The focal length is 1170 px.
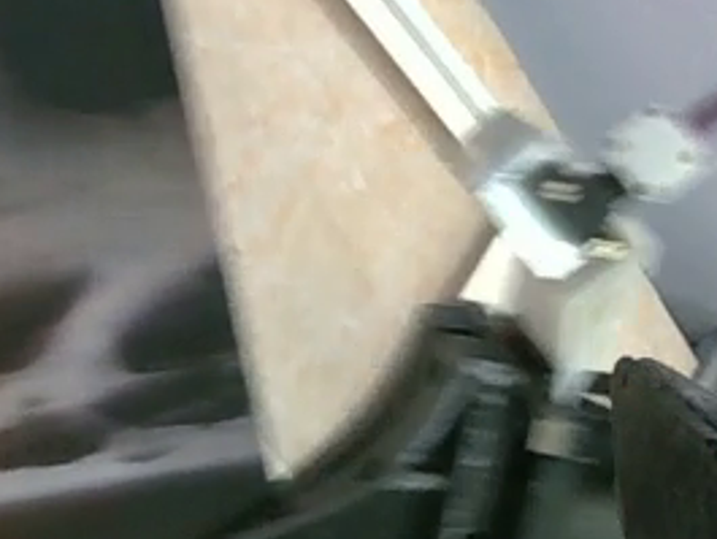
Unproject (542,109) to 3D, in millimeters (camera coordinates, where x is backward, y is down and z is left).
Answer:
(-817, -111, -125)

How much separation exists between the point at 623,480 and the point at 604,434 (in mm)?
169

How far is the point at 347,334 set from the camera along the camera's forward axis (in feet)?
2.009

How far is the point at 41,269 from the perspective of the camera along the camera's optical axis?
32.1cm

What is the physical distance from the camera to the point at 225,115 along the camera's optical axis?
603mm

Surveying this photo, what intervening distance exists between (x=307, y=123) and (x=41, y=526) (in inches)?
13.95

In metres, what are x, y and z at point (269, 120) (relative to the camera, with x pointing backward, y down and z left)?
(-0.624, -0.080, 0.049)

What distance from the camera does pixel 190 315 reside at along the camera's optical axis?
0.325m

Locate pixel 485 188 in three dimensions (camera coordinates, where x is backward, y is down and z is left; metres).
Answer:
(-0.306, -0.021, -0.032)

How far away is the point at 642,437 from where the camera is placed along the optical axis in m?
0.139

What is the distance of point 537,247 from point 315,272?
312 millimetres

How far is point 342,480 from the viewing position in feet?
1.076

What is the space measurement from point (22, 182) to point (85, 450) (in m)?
0.078

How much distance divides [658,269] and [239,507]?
0.626 m

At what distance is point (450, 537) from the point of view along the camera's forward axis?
318mm

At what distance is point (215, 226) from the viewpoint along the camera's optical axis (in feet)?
1.057

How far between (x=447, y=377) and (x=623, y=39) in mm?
580

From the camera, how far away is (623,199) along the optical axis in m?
0.304
